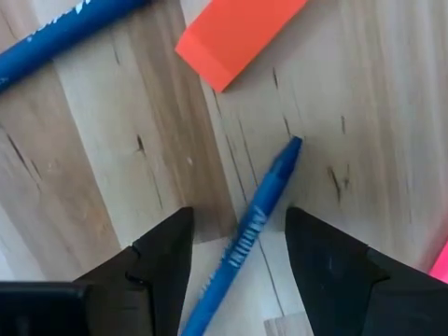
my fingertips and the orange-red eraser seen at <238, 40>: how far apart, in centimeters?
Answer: It's 6.1cm.
